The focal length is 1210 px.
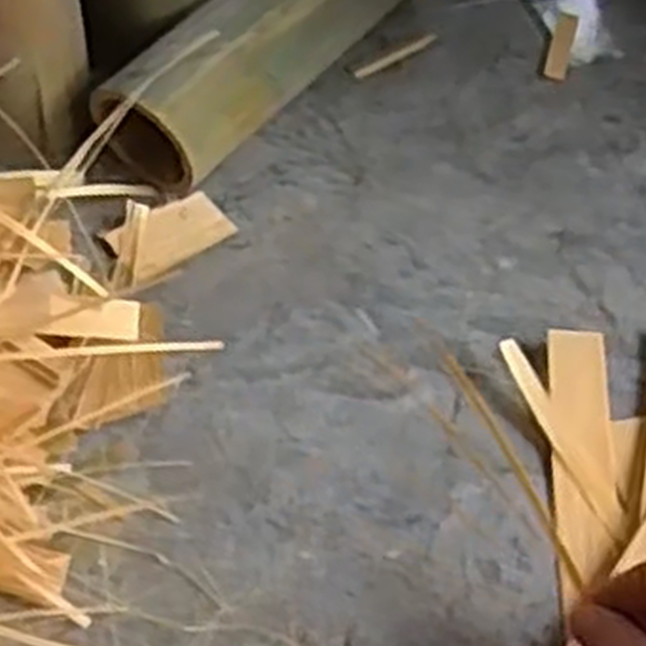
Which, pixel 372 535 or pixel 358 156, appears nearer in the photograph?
pixel 372 535

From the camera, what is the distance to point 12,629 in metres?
0.598

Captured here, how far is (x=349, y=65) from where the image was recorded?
854 mm

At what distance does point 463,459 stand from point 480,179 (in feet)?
0.685

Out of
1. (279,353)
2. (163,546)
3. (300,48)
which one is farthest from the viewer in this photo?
(300,48)

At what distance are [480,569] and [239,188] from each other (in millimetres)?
289

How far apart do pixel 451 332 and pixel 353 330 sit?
2.31 inches

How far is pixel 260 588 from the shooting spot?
63.4cm

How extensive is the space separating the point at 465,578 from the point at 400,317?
0.546 feet

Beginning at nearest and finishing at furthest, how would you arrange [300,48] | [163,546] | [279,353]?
[163,546] → [279,353] → [300,48]

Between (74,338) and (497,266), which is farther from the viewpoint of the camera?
(497,266)

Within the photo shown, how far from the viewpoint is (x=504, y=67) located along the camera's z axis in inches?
33.69

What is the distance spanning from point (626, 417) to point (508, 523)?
0.101 m

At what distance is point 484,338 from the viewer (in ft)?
2.374

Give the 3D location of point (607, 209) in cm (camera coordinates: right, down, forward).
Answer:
(18.5, -7.5, 79.9)

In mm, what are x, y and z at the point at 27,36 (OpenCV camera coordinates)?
(-178, -172, 714)

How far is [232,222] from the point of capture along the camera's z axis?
764 millimetres

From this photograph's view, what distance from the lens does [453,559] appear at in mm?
652

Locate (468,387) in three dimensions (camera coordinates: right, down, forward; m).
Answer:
(0.084, 0.036, 0.705)

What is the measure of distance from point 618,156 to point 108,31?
351mm

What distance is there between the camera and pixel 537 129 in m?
0.828

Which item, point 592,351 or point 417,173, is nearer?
point 592,351

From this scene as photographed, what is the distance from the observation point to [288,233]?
0.769m
